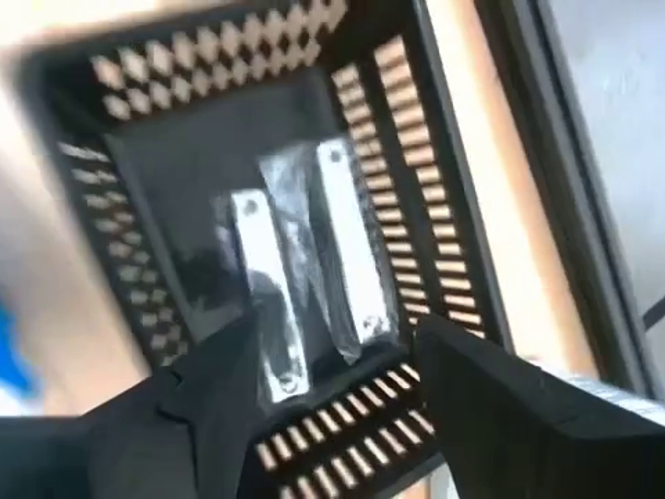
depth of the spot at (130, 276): 4.8 inches
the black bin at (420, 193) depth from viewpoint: 6.5 inches
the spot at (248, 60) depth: 5.4 inches
